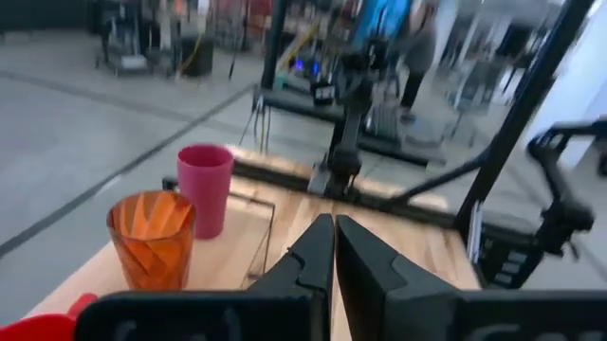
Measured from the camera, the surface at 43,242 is 150.7 cm away.
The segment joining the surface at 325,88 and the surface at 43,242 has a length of 167.7 cm.
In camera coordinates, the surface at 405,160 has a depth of 129.6 cm.
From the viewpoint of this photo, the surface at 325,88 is 65.6 cm away.
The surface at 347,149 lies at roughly 88.6 cm from the camera.
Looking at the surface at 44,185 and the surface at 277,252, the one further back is the surface at 44,185.
